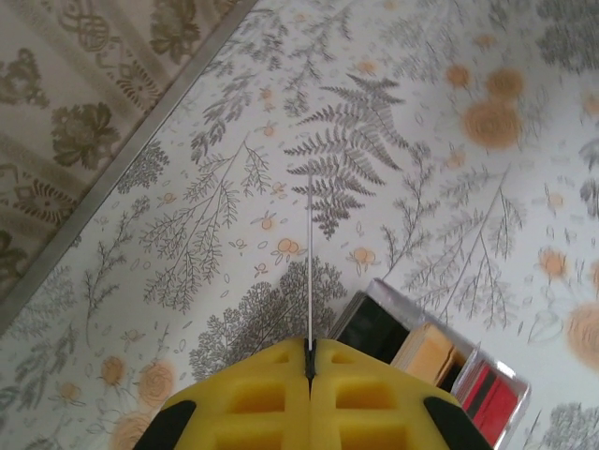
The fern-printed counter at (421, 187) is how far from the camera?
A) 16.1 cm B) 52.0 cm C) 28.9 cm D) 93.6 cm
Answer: C
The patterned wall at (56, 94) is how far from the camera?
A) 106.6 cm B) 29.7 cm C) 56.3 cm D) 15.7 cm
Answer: B
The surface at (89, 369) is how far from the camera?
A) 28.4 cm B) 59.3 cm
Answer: A
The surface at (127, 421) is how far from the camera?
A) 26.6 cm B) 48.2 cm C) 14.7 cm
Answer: A
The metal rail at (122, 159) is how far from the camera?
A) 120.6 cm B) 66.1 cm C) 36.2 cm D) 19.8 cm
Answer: C
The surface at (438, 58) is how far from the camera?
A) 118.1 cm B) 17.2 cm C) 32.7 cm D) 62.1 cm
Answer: C
